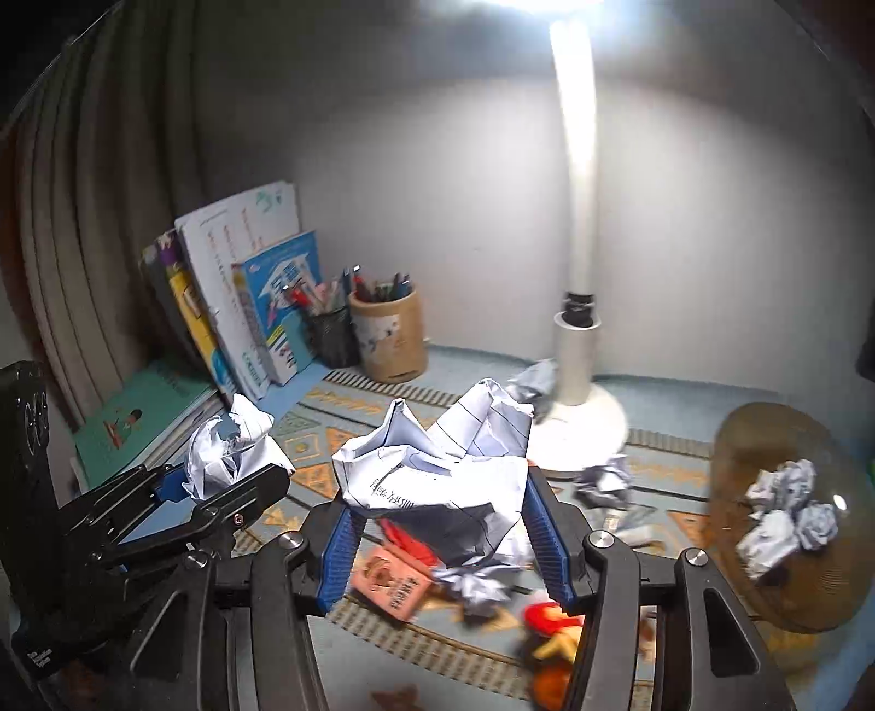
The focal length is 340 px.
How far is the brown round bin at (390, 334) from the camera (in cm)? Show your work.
True size: about 9.0 cm
Opposite edges: (357, 340), (423, 332)
Size in pixels = sqrt((423 - 357)^2 + (340 - 332)^2) = 66 px
Depth = focal length * true size / size in pixels = 340 * 9.0 / 66 = 46.4 cm
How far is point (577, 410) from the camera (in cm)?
36.7
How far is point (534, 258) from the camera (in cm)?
37.8
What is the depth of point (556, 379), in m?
0.365
